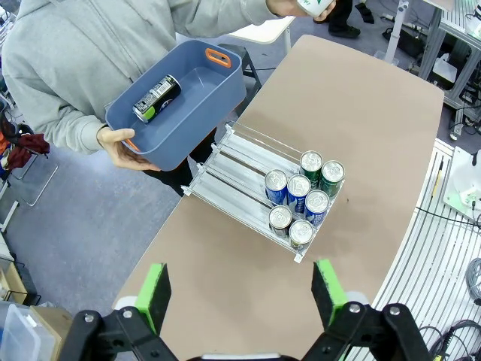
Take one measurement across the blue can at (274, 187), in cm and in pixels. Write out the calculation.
Physical span ≈ 4.6 cm
Endpoints: (265, 187), (286, 187)
Span in pixels = 286 - 265 = 21 px
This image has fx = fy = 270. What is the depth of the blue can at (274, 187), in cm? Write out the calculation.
Distance from the camera = focal length · physical span / span in pixels = 270 · 4.6 / 21 = 59.1 cm
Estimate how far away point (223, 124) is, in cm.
192.8
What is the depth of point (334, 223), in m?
0.668
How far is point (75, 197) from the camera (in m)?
1.937
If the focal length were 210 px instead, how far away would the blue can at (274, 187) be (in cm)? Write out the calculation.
Distance from the camera = focal length · physical span / span in pixels = 210 · 4.6 / 21 = 46.0 cm
